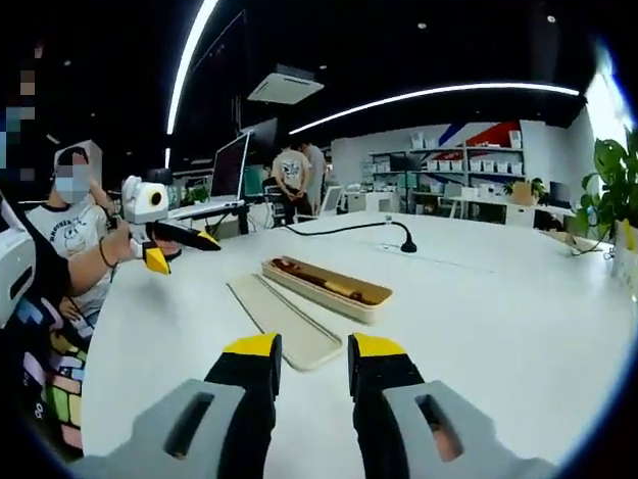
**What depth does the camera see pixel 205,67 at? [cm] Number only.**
191.0

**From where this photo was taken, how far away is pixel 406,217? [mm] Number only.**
927

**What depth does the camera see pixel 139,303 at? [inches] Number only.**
10.0

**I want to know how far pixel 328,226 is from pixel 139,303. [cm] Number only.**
66.0

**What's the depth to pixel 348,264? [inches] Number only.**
16.2

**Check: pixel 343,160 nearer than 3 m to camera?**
No.

